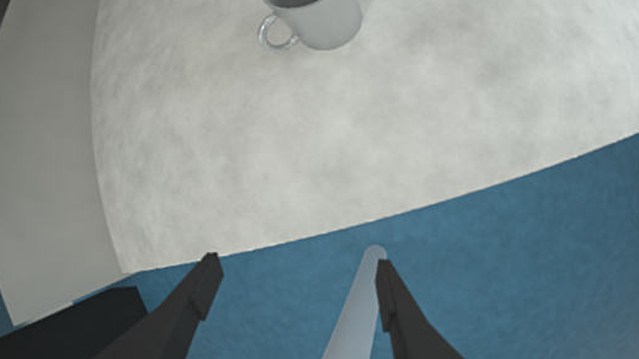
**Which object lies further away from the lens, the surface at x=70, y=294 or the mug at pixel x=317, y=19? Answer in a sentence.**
Between the mug at pixel x=317, y=19 and the surface at x=70, y=294, the one that lies farther from the camera is the surface at x=70, y=294.

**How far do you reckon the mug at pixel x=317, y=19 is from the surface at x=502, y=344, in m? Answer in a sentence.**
The mug at pixel x=317, y=19 and the surface at x=502, y=344 are 1.445 m apart.

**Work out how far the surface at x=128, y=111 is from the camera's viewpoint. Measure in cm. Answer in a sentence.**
Along the camera's viewing axis, the surface at x=128, y=111 is 41.8 cm out.

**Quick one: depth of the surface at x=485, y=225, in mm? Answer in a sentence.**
The range from the camera to the surface at x=485, y=225 is 879 mm.

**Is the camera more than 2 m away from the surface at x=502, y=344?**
no

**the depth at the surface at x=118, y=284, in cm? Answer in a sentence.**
Along the camera's viewing axis, the surface at x=118, y=284 is 165.8 cm out.

